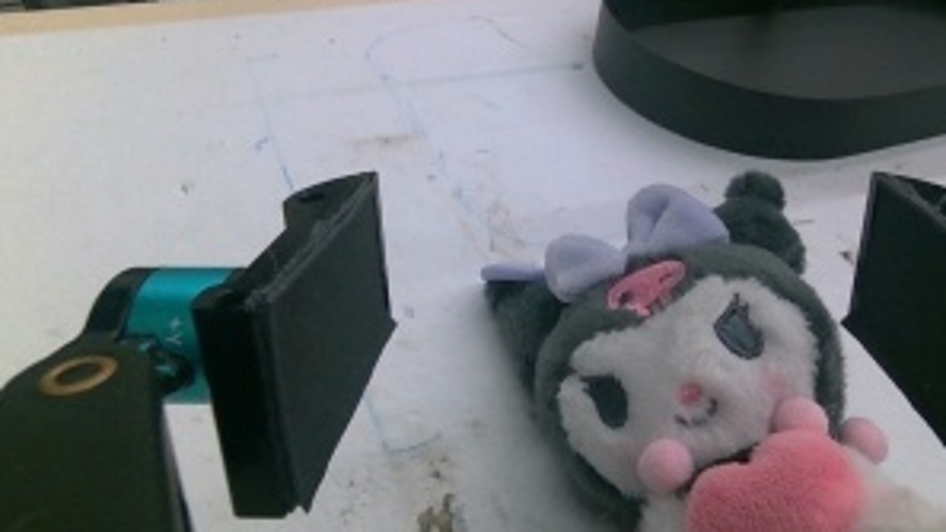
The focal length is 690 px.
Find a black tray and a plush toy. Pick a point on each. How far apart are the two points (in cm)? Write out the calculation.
Black tray: at (810, 55), depth ≈ 37.6 cm
Plush toy: at (670, 332), depth ≈ 14.0 cm
Difference across the image ≈ 15.8 cm
Depth difference = 37.6 - 14.0 = 23.6 cm
Total distance = √(difference across the image² + depth difference²) = √(15.8² + 23.6²) = 28.4 cm
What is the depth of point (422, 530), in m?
0.155
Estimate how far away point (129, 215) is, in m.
0.223
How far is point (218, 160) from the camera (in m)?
0.249
